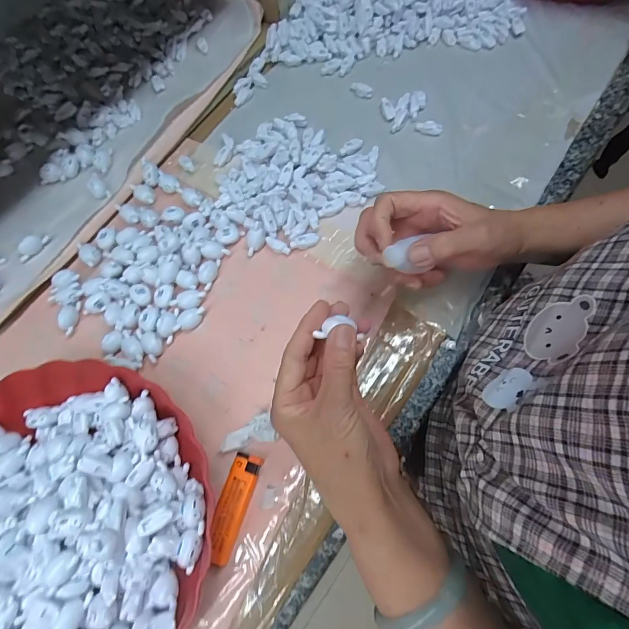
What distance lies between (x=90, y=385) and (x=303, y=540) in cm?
22.5

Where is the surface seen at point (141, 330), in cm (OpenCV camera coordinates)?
(-16.2, 1.5, 35.6)

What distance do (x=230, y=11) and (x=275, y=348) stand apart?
434 millimetres

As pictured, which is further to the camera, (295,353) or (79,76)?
(79,76)

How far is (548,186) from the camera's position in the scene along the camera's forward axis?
406 millimetres

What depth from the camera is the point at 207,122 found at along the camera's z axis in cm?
46.0

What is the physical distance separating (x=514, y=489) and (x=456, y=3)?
0.572 m

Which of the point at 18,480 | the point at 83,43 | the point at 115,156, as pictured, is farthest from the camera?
the point at 83,43

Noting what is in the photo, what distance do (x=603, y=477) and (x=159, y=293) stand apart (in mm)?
354

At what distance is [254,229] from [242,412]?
0.574 feet

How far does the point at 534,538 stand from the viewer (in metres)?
0.183

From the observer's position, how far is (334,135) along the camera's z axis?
1.407ft

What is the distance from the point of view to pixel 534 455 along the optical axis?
199mm

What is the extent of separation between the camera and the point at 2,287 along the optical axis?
377 millimetres

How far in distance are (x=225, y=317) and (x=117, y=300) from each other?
109 millimetres

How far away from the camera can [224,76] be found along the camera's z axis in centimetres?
46.5

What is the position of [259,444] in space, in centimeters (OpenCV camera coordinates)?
(-4.7, 10.9, 31.9)

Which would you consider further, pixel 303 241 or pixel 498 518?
pixel 303 241

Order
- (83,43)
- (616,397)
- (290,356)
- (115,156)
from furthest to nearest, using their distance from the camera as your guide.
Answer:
1. (83,43)
2. (115,156)
3. (290,356)
4. (616,397)

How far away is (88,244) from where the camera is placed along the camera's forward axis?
1.296 ft

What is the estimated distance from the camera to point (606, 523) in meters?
0.160

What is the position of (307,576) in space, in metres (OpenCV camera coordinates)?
(-0.005, 0.203, 0.295)
